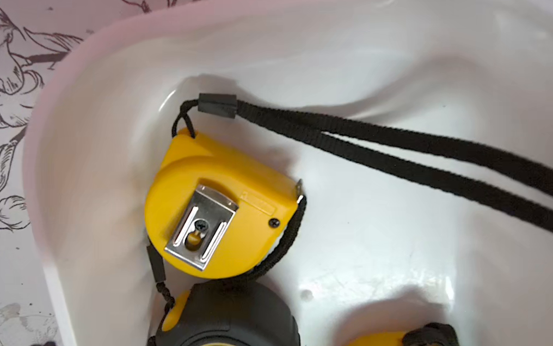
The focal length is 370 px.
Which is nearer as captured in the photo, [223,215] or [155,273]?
[223,215]

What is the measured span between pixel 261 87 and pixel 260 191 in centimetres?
4.2

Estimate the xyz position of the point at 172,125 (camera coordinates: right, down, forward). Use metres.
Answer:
(-0.048, -0.021, 0.162)

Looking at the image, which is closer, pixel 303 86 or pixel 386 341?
pixel 303 86

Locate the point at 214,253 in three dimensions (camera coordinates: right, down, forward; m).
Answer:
(-0.027, 0.031, 0.151)

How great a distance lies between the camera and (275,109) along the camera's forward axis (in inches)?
6.14

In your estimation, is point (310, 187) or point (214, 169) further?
point (310, 187)

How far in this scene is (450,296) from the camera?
0.586 feet

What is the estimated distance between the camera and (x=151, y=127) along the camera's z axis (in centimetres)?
16.3

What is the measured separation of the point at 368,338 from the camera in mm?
179

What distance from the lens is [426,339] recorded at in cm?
16.8

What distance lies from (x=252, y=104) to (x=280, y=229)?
51 millimetres

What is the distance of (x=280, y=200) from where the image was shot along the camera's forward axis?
0.476ft

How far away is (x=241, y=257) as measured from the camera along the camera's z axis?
0.15m

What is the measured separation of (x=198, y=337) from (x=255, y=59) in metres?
0.11

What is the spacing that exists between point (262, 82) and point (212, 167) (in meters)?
0.04

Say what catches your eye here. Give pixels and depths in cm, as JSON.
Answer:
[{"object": "yellow tape measure", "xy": [219, 209], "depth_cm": 14.5}]

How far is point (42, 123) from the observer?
103 millimetres
